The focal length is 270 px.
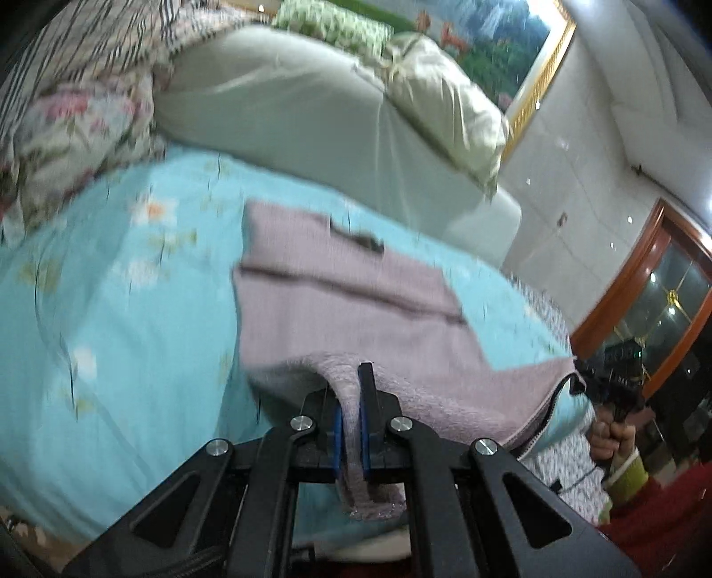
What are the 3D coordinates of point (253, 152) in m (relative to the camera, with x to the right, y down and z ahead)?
(-0.245, -0.369, 0.592)

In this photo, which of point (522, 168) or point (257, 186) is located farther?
point (522, 168)

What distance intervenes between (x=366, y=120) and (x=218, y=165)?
38.4 cm

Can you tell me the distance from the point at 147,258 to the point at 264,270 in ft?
0.597

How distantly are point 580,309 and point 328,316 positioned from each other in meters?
2.415

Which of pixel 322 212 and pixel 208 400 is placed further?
pixel 322 212

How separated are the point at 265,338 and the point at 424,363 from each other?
0.255 metres

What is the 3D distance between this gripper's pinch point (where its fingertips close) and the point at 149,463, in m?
0.193

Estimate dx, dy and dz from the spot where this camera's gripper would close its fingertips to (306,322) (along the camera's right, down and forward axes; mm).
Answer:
(-59, -4, 237)

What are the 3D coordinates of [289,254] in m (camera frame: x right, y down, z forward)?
(-0.108, -0.079, 0.469)

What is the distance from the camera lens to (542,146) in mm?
1153

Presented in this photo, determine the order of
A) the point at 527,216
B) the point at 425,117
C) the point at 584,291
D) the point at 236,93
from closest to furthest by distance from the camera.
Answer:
the point at 236,93 < the point at 425,117 < the point at 527,216 < the point at 584,291

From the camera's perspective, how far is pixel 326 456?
7.0 cm

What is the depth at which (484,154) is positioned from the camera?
80.6 centimetres

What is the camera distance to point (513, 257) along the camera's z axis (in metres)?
1.620

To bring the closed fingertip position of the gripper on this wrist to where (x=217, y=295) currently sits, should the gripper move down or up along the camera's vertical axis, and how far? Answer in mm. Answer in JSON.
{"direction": "up", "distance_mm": 40}

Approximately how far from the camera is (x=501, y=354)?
0.581 m

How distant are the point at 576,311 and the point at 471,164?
6.164 feet

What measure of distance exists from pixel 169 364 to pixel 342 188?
64.2 cm

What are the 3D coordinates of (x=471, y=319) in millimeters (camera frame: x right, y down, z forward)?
(299, 52, 639)

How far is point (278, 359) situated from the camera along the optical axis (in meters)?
0.297

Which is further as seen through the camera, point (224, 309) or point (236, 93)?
point (236, 93)

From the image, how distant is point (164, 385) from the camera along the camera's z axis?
0.209 metres

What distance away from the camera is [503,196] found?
99.8 centimetres

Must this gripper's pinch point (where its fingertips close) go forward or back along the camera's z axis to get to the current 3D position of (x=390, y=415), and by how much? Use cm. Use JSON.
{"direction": "back", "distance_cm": 4.3}

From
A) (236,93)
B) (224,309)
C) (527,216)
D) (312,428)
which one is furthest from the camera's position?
(527,216)

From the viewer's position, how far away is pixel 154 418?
18.0 cm
